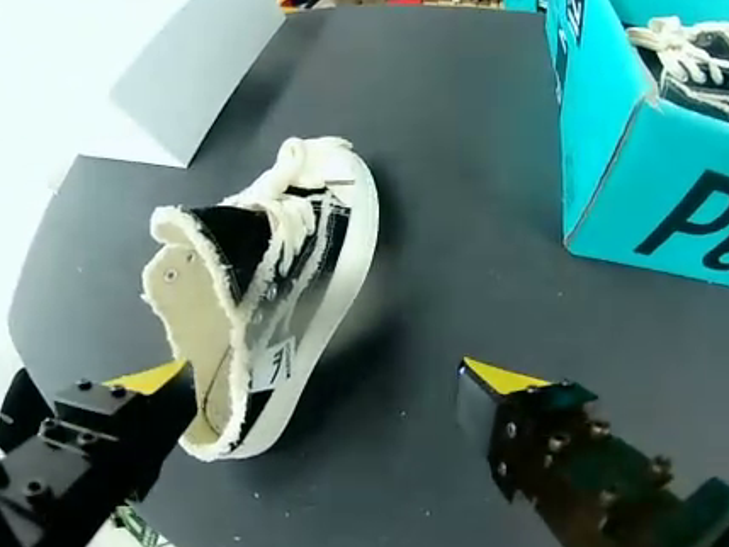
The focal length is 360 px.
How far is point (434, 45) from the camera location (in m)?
0.335

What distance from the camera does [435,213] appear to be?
273 mm

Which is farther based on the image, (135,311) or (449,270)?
(135,311)

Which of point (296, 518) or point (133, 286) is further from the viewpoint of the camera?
point (133, 286)

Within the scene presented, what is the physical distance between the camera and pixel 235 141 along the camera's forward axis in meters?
0.364

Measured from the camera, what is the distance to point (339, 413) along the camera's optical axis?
0.243 m

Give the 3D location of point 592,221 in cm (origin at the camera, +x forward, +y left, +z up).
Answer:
(18.6, -14.1, 2.8)

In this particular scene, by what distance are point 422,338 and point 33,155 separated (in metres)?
1.485

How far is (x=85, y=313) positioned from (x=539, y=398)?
1.583 feet

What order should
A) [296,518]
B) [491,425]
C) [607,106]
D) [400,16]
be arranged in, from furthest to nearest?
[400,16] → [296,518] → [607,106] → [491,425]

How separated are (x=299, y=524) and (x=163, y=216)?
0.773 ft

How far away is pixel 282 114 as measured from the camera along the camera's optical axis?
35.7 centimetres

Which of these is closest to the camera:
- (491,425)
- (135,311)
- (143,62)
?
(491,425)

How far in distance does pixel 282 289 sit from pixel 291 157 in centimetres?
8.4

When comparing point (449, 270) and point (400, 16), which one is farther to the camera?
point (400, 16)

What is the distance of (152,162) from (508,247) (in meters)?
0.425

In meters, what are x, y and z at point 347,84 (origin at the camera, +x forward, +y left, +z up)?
(0.346, 0.015, 0.203)

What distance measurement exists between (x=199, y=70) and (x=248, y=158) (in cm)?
13.6

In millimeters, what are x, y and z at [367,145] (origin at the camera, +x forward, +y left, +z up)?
(312, -4, 117)

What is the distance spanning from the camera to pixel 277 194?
8.72 inches

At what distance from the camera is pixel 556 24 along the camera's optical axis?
0.228m

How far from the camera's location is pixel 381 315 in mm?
260

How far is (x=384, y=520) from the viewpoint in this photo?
8.17 inches
